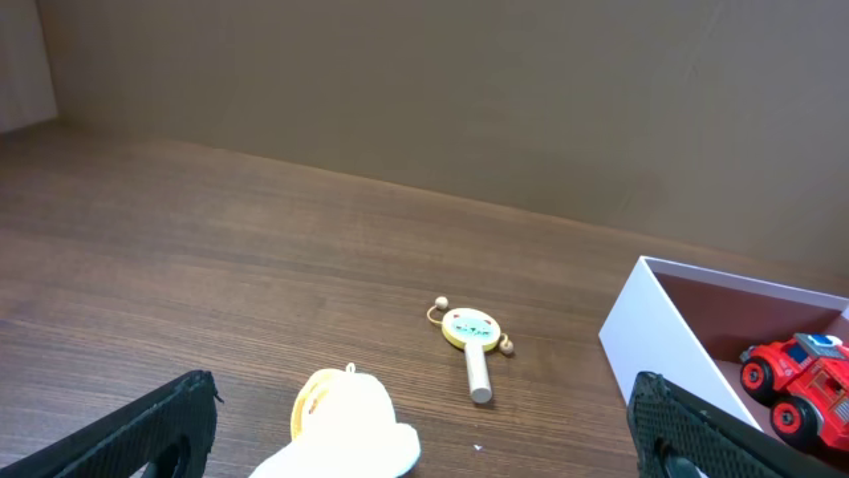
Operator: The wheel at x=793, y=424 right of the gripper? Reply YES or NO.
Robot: YES
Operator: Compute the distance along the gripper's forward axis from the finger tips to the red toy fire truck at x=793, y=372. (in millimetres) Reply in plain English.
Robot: To be level with the red toy fire truck at x=793, y=372, the gripper must still advance 187 millimetres.
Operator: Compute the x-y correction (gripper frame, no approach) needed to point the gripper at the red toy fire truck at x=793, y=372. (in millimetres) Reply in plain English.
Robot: The alignment correction needed for the red toy fire truck at x=793, y=372 in the end effector's frame is 291 millimetres right and 171 millimetres down.
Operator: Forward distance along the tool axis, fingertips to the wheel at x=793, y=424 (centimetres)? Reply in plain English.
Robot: Counting only the direction the gripper points, the wheel at x=793, y=424 is ahead of the jaw tips by 15.9 centimetres.
